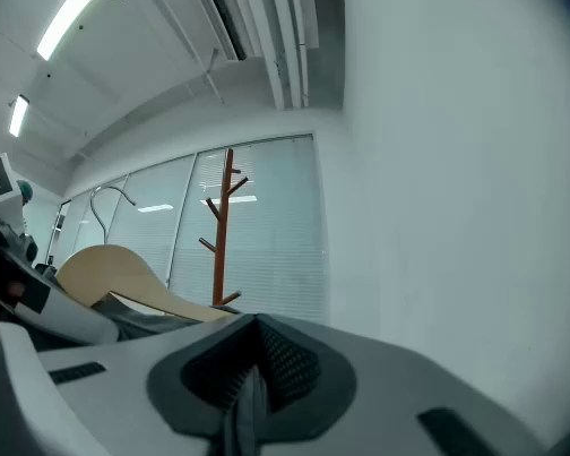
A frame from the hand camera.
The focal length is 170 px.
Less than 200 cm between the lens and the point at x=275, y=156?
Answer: yes
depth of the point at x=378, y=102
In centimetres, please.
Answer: 81.4 cm
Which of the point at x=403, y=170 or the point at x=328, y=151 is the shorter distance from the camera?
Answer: the point at x=403, y=170
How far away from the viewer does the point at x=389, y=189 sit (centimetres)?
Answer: 84.8 cm
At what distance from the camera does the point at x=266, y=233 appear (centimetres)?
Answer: 109.6 cm
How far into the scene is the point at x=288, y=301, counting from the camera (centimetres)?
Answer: 92.7 cm
